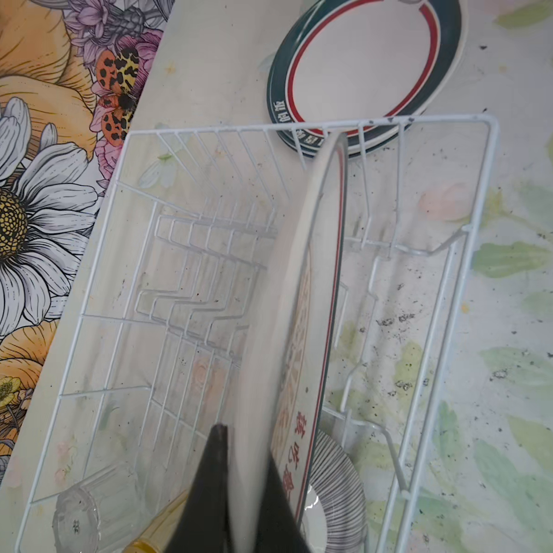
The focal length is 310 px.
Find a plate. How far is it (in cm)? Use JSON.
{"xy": [366, 58], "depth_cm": 31.0}
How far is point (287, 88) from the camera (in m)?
0.347
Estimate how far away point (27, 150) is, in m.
0.462
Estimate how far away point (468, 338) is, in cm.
25.4
